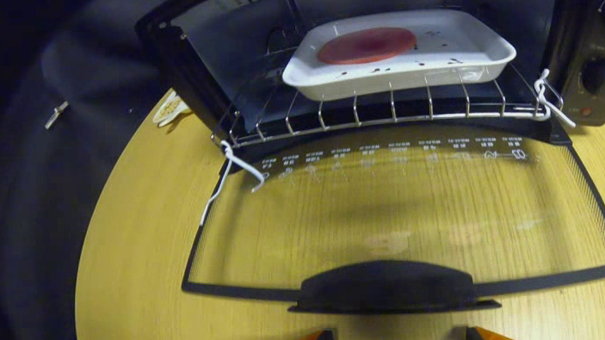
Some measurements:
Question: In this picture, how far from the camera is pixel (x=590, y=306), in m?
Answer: 0.08 meters

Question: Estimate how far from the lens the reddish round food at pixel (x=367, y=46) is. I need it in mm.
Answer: 194 millimeters

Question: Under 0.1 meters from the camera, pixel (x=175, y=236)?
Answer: No

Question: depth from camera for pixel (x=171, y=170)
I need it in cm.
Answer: 33 centimeters

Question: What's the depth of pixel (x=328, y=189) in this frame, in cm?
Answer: 20 centimeters

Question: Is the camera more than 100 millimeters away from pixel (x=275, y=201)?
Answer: Yes

